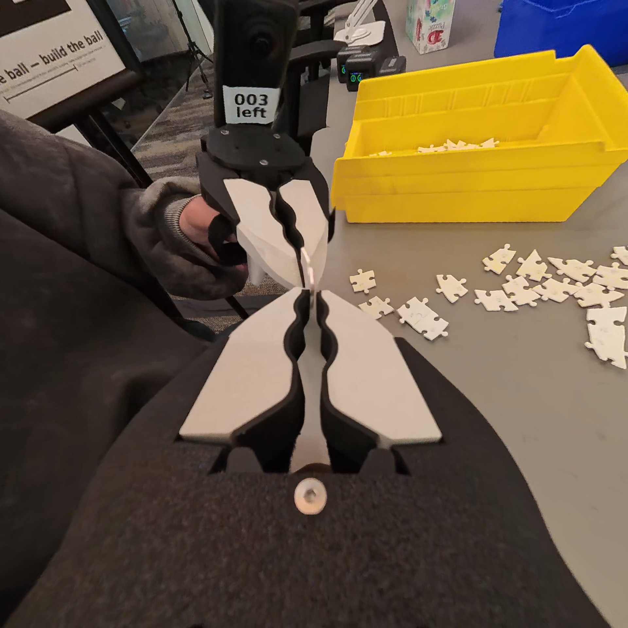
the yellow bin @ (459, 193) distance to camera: 12 in
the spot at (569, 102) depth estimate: 13 in
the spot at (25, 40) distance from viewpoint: 13 in
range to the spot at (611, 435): 8 in
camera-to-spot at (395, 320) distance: 12 in
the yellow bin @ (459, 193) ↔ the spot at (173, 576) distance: 15 in
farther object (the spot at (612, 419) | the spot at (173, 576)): the spot at (612, 419)
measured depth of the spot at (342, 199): 14 in
